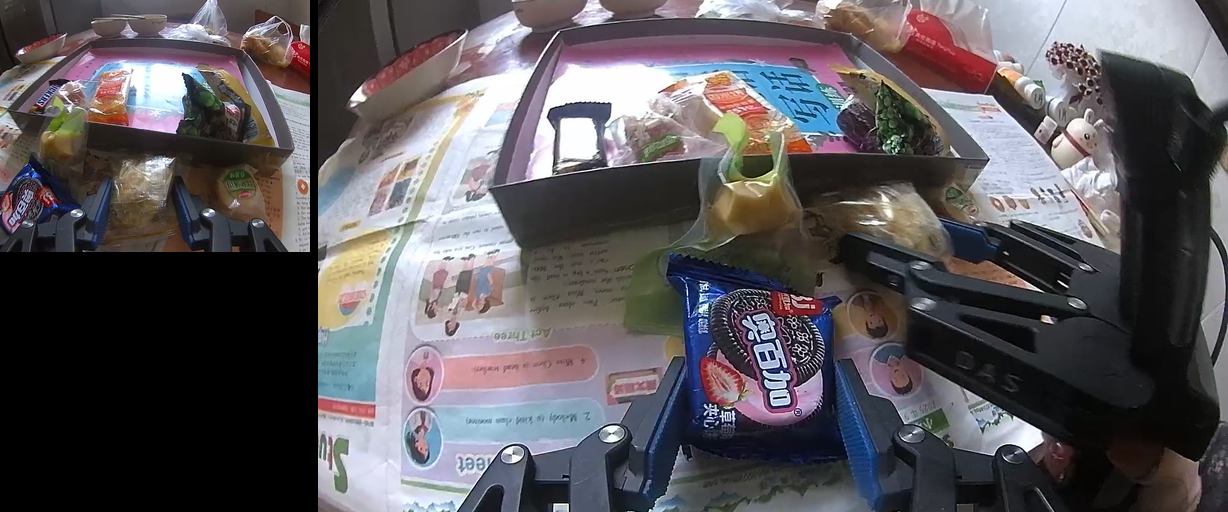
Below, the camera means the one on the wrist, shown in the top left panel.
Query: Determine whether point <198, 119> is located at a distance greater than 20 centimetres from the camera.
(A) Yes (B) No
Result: B
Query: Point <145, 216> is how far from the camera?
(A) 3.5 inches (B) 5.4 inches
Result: A
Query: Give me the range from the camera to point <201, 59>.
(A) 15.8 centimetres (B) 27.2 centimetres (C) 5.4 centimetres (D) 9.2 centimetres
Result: B
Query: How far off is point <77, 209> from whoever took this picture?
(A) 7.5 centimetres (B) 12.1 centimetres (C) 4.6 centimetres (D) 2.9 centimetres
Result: A
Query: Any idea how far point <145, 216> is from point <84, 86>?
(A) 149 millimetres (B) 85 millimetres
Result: A
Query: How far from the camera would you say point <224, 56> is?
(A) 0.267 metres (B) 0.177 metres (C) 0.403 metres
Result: A
